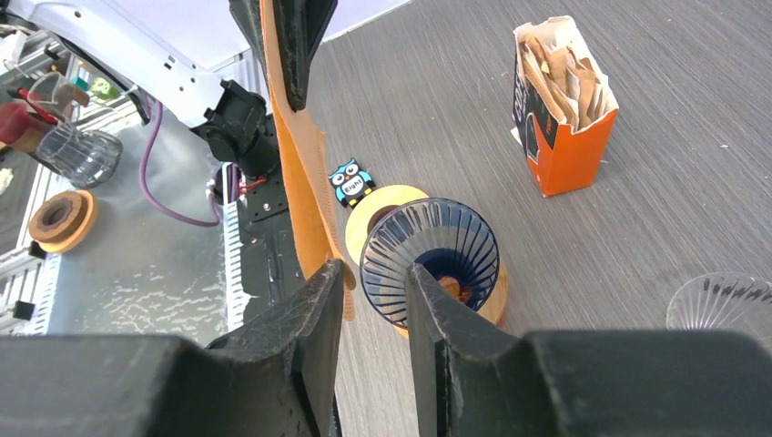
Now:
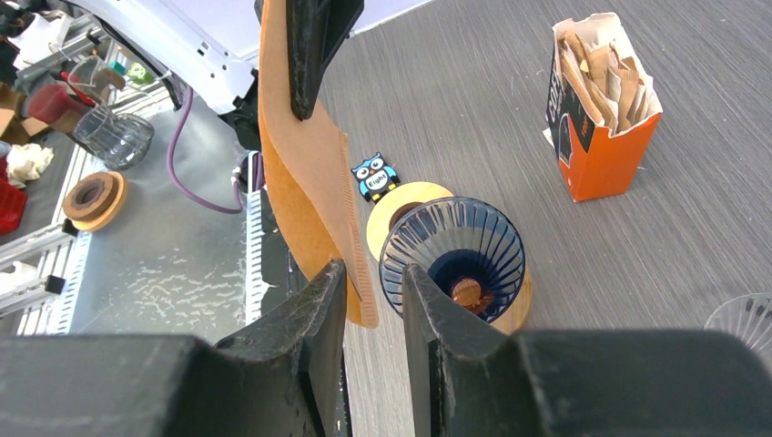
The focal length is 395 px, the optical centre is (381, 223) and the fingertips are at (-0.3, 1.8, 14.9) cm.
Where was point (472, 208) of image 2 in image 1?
[447, 208]
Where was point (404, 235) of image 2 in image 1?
[383, 238]
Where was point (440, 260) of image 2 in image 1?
[418, 260]
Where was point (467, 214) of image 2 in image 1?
[442, 214]
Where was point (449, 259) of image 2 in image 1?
[427, 259]
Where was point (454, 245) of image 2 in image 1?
[431, 245]
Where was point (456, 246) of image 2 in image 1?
[433, 245]
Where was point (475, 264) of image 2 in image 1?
[453, 262]
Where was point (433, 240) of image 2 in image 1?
[411, 241]
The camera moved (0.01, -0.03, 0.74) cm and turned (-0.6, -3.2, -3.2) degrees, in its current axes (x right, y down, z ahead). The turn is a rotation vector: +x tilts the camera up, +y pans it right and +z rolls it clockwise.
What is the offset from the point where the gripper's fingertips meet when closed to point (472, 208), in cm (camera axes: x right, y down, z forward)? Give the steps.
Same point in image 1: (447, 208)
Lens distortion: small
Without the rotation = (447, 208) rotated by (0.6, 3.2, 3.2) degrees = (471, 208)
Disparity in x = 471 - 472 = -1 px, too small to triangulate
Estimated depth ~ 27.2 cm
Right of the camera = (x - centre x) * depth / focal length = (472 - 381) * 27.2 / 395 = 6.3 cm
Down from the camera = (y - centre y) * depth / focal length = (208 - 223) * 27.2 / 395 = -1.0 cm
Offset = (right, down, depth) - fingertips = (6.3, -1.0, 27.2) - (-0.3, 1.8, 14.9) = (6.6, -2.8, 12.3) cm
Between the fingers? no
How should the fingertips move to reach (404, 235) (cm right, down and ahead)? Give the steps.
Same point in image 1: (383, 238)
Lens distortion: small
Without the rotation = (383, 238) rotated by (0.6, 3.2, 3.2) degrees = (404, 235)
Disparity in x = 404 - 404 = 0 px, too small to triangulate
Estimated depth ~ 28.5 cm
Right of the camera = (x - centre x) * depth / focal length = (404 - 381) * 28.5 / 395 = 1.7 cm
Down from the camera = (y - centre y) * depth / focal length = (235 - 223) * 28.5 / 395 = 0.9 cm
Offset = (right, down, depth) - fingertips = (1.7, 0.9, 28.5) - (-0.3, 1.8, 14.9) = (2.0, -0.9, 13.6) cm
Between the fingers? no
